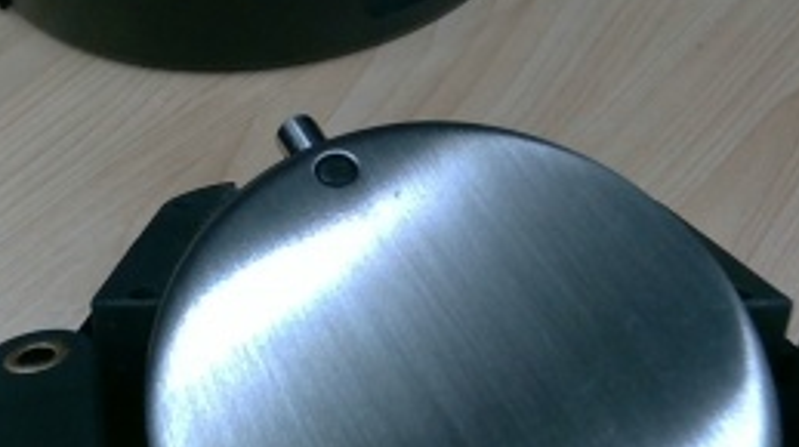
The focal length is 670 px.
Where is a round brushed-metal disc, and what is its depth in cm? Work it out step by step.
Pixel: (464, 393)
Endpoints: (152, 358), (763, 365)
Size in the image = √((763 - 152)² + (365 - 358)²) = 611 px
Actual size ≈ 6.3 cm
Distance from the camera = focal length · actual size / size in the image = 670 · 6.3 / 611 = 6.9 cm
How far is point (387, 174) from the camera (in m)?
0.081
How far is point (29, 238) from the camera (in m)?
0.205
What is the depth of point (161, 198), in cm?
21.1
